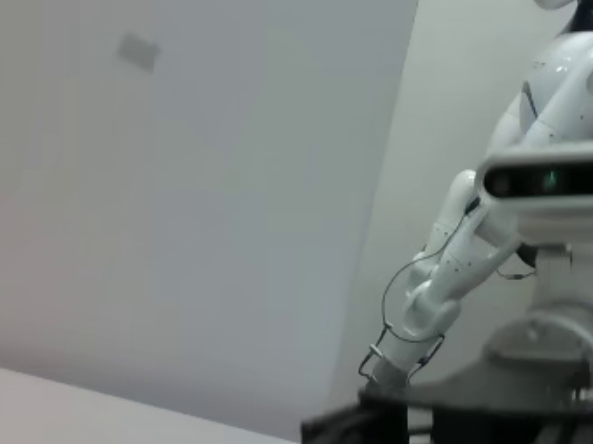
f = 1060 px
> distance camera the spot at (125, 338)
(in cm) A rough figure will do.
The spot at (125, 338) sits about 85 cm away.
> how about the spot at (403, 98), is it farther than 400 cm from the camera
No.
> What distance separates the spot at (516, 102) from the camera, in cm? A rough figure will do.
Estimated at 218 cm.
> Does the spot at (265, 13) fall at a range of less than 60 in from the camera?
Yes.
